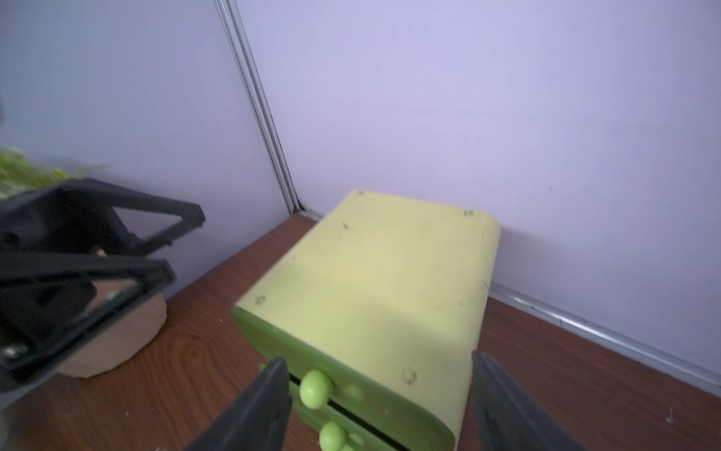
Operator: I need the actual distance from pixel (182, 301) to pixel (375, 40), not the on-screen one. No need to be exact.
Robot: About 62 cm apart.
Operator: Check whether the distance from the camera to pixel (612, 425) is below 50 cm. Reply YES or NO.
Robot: YES
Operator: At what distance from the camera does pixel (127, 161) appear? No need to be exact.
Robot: The depth is 48 cm.
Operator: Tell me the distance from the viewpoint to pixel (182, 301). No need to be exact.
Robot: It's about 56 cm away.
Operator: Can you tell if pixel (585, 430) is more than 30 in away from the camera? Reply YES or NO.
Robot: NO
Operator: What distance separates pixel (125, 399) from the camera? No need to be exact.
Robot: It's 40 cm away.
